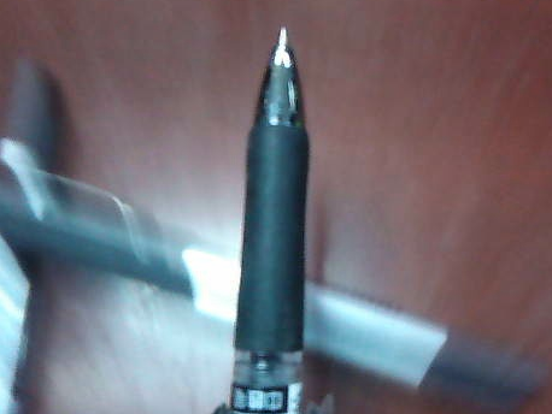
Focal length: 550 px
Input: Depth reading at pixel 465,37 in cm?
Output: Roughly 15.9 cm
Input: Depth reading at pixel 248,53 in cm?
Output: Roughly 16.5 cm
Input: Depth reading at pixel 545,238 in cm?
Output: Roughly 14.1 cm
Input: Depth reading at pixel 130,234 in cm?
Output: Roughly 14.8 cm
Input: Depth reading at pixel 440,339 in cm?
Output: Roughly 13.5 cm
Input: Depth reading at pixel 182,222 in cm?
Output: Roughly 15.2 cm
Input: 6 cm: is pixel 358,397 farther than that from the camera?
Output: Yes
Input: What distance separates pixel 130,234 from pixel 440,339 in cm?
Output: Roughly 8.5 cm
